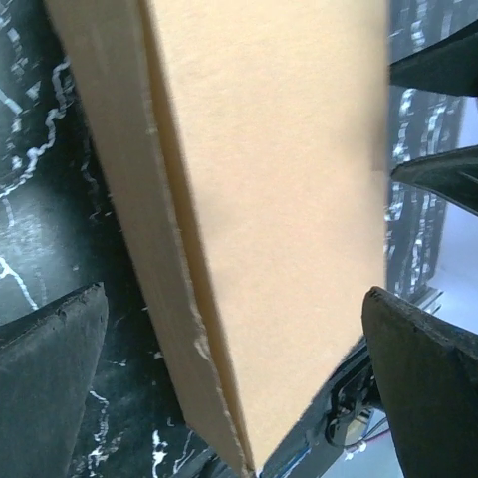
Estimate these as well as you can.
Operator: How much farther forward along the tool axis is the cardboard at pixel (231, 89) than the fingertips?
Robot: 7.0cm
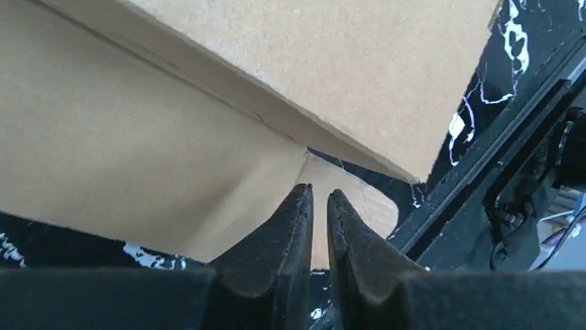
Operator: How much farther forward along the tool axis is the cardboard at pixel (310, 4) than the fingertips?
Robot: 0.6cm
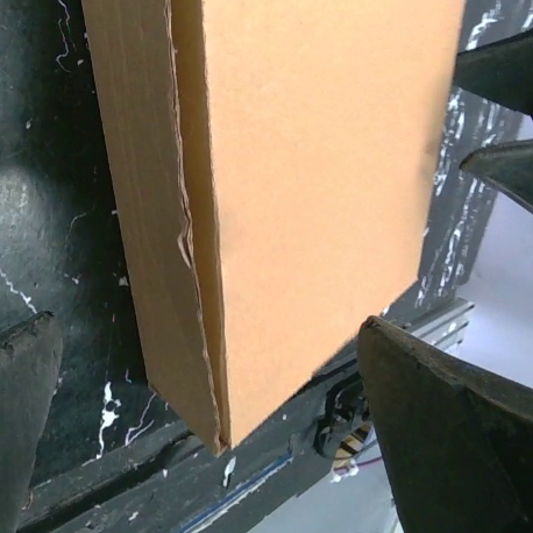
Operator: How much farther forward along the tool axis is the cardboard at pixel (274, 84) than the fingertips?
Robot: 6.7cm
